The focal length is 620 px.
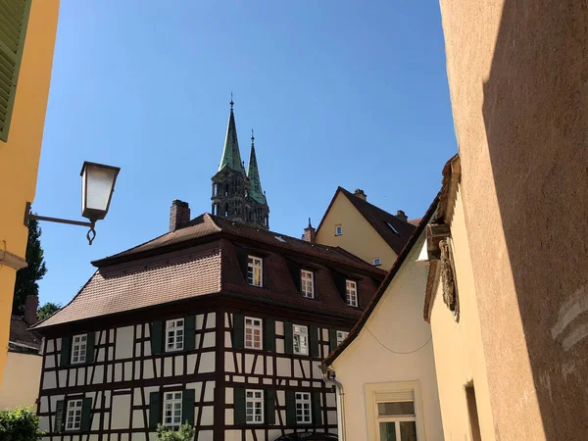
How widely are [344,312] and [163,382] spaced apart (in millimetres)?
7984

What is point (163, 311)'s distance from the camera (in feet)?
70.8

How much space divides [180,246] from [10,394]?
11.9 m

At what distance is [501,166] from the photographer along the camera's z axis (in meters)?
3.39

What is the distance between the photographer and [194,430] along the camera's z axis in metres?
19.0

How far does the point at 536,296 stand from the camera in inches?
113

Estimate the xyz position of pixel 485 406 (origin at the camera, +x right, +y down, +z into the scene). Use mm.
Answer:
(1551, 1503, 4984)

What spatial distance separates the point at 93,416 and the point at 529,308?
21.3 metres

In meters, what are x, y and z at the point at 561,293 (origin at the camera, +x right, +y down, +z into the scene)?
(1.08, 0.30, 2.50)

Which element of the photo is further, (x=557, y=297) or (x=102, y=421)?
(x=102, y=421)

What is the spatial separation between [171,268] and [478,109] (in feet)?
65.7

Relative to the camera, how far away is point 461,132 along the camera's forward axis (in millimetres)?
4934

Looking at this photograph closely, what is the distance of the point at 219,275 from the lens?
21.1 meters

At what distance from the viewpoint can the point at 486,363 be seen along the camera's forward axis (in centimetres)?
440

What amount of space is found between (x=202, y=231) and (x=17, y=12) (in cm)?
1831

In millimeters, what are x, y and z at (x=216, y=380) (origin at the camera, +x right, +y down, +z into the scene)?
(-2470, 5079, 19516)

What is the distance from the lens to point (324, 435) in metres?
21.3

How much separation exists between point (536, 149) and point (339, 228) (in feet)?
98.3

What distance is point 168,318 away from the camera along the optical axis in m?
21.5

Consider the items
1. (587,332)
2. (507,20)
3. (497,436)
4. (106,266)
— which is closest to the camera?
(587,332)

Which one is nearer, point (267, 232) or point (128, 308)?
point (128, 308)

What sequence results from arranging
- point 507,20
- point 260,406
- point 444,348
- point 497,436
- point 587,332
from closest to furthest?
1. point 587,332
2. point 507,20
3. point 497,436
4. point 444,348
5. point 260,406

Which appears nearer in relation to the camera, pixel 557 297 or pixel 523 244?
pixel 557 297
